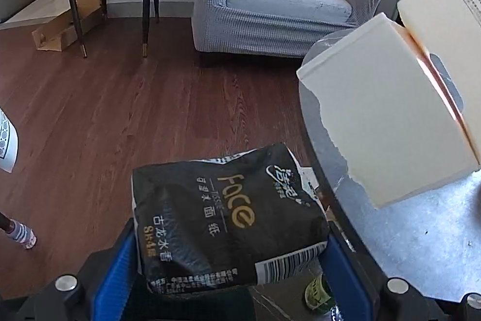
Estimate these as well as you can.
Input: Please work out how wide the package at pixel (242,218) is. [inches]
Output: 2.7 inches.
Input: Check which of the dark green trash bin and the grey striped fabric armchair is farther from the camera.
Output: The grey striped fabric armchair.
Input: Along the viewing direction, how far away is the package at pixel (242,218) in inches?
Output: 4.1 inches.
